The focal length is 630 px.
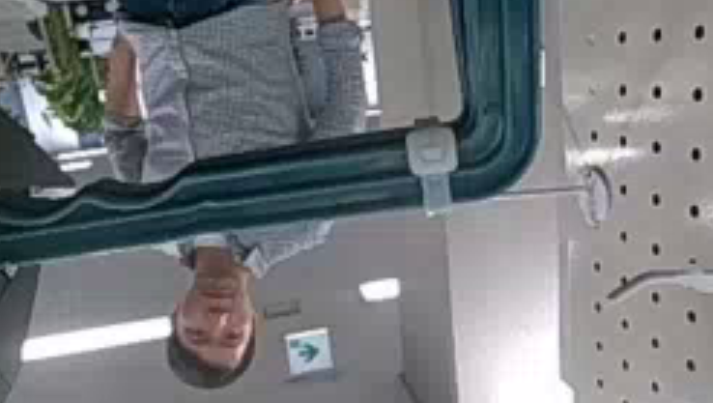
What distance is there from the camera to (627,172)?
1.213ft

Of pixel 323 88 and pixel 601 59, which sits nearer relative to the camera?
pixel 601 59

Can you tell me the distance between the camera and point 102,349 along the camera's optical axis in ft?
11.22

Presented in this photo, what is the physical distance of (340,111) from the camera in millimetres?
1405

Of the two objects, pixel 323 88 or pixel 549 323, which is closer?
pixel 323 88

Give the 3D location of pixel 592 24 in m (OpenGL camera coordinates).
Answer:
(0.139, 0.105, -0.382)

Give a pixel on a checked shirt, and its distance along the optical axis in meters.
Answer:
[233, 76], 1.324 meters

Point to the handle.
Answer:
[291,163]

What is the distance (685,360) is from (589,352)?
102mm

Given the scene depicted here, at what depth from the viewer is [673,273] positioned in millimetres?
220

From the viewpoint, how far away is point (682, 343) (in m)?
0.34

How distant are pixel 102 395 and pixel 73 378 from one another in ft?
0.80

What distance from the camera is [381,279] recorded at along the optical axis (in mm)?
3537

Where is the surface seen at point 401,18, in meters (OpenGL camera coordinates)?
(0.174, 0.720, -2.522)

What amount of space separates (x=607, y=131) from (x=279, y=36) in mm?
1045

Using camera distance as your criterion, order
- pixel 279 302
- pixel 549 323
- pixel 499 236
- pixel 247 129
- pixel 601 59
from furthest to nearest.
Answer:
pixel 279 302 > pixel 549 323 > pixel 499 236 > pixel 247 129 > pixel 601 59

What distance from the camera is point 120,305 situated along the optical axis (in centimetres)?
355.0

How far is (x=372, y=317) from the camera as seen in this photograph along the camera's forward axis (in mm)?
3399

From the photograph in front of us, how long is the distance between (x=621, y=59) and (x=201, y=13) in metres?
1.08
